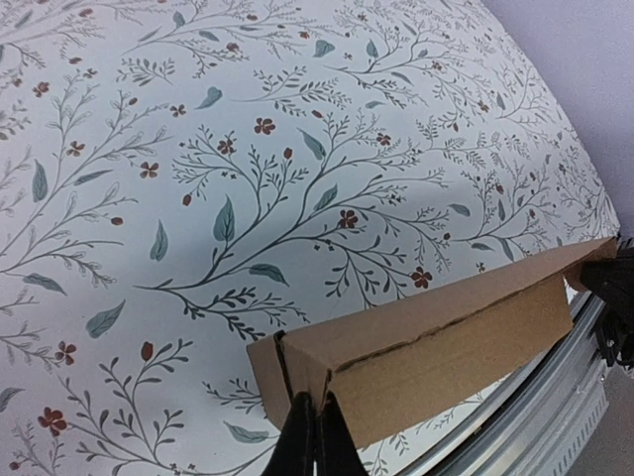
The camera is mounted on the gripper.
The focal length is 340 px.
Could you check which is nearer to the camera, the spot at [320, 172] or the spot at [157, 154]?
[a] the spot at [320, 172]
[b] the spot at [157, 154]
[b] the spot at [157, 154]
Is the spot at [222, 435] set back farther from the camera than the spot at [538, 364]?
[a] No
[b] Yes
[a] No
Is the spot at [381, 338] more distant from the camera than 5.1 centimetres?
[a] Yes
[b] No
[a] Yes
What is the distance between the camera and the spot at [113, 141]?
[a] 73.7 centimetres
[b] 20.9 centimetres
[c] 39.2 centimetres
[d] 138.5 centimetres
[b] 20.9 centimetres
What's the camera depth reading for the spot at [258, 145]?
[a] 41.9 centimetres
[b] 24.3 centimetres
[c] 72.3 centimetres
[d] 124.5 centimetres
[b] 24.3 centimetres
